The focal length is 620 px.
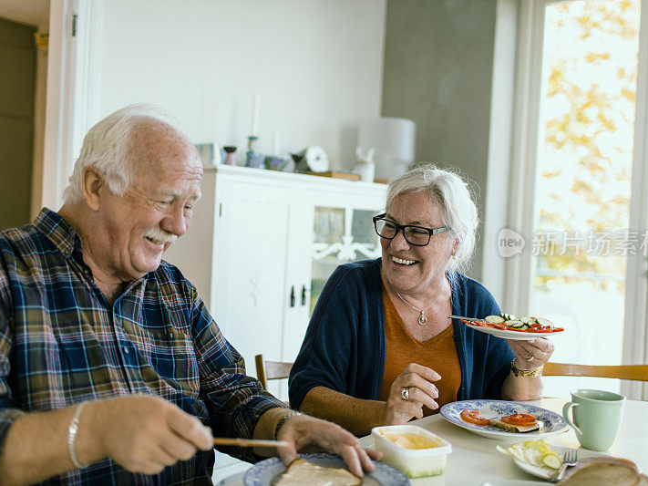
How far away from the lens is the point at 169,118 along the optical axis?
4.12 feet

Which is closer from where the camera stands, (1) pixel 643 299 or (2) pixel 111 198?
(2) pixel 111 198

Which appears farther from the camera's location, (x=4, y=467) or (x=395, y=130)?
(x=395, y=130)

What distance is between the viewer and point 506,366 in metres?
1.65

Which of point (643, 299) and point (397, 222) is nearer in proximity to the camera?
point (397, 222)

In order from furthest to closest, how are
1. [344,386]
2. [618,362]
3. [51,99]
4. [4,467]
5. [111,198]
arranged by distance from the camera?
[618,362]
[51,99]
[344,386]
[111,198]
[4,467]

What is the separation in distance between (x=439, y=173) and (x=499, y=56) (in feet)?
6.87

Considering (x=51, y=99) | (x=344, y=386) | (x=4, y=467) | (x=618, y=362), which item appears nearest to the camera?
(x=4, y=467)

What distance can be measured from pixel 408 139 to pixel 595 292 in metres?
1.36

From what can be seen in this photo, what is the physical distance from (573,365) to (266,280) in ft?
4.78

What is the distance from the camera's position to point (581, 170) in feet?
11.1

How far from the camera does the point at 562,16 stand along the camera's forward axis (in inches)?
137

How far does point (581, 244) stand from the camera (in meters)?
3.37

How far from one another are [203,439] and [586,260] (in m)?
2.98

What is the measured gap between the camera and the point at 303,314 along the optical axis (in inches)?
120

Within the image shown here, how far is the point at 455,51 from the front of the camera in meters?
3.65

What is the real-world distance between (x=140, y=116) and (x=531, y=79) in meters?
2.94

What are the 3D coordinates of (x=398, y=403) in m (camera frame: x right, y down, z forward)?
(0.15, 0.32, 1.25)

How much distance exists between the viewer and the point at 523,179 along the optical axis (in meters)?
3.62

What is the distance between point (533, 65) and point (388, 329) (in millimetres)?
2551

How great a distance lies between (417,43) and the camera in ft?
12.6

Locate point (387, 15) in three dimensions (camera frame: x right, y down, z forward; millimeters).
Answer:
(419, -1491, 4063)

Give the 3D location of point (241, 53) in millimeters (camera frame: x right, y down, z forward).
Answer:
(-436, -1008, 3304)
